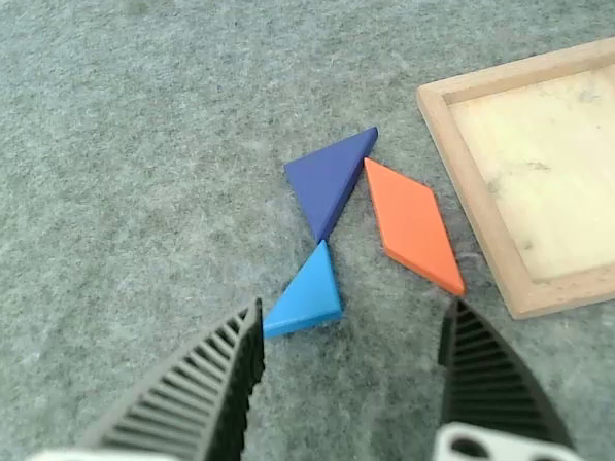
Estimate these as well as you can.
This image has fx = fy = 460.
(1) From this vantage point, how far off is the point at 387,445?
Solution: 159mm
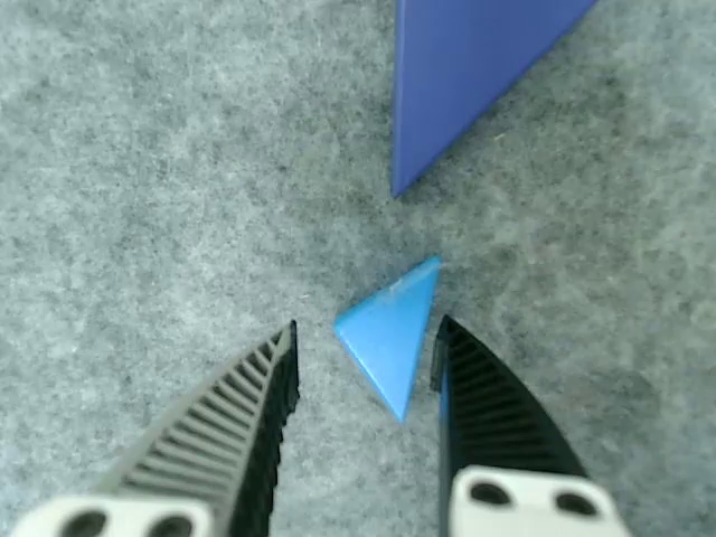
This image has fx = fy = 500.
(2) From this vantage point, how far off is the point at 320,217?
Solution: 138mm
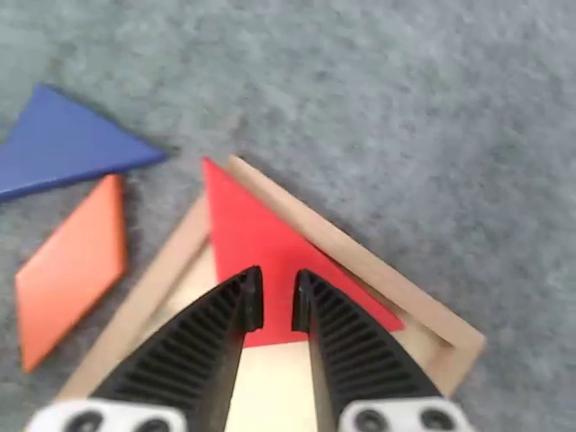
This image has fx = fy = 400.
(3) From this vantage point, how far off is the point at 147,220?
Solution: 155mm
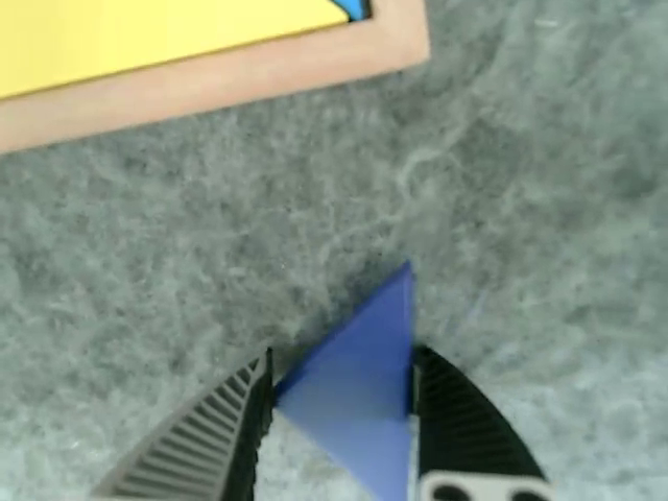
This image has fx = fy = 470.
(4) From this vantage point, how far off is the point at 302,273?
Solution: 114mm
